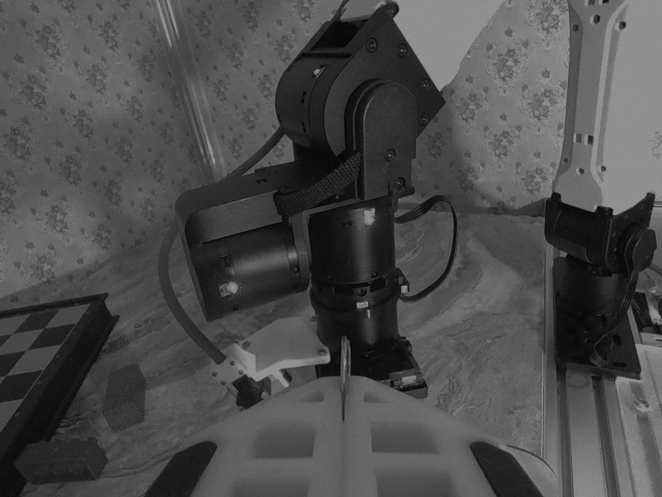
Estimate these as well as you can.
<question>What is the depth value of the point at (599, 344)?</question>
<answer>It's about 0.399 m away.</answer>
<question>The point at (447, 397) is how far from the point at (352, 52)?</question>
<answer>My estimate is 0.318 m.</answer>
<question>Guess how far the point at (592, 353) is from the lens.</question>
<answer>The camera is 0.390 m from the point at (592, 353).</answer>
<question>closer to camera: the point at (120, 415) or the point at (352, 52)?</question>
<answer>The closer one is the point at (352, 52).</answer>
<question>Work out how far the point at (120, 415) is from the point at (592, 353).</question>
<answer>Around 0.464 m.</answer>
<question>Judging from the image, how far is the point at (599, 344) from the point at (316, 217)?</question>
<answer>Just about 0.339 m.</answer>
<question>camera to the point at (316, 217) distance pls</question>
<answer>Roughly 0.231 m.</answer>
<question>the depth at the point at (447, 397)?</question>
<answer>The depth is 0.383 m.</answer>
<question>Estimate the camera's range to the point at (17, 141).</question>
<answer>Somewhere near 0.617 m.</answer>
